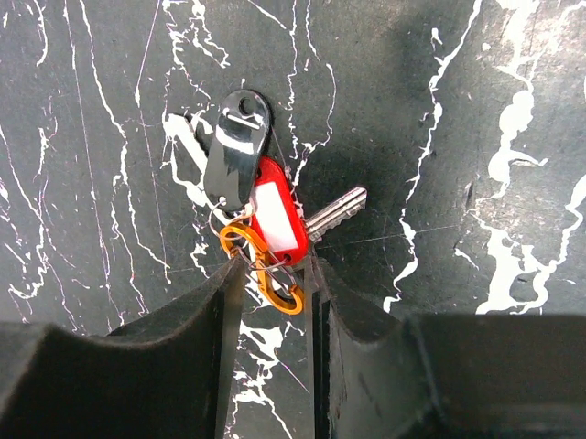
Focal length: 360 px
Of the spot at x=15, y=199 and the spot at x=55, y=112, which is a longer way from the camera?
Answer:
spot at x=15, y=199
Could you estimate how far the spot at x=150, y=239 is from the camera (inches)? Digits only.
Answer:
7.2
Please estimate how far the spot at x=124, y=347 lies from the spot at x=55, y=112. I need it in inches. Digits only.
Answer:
6.5
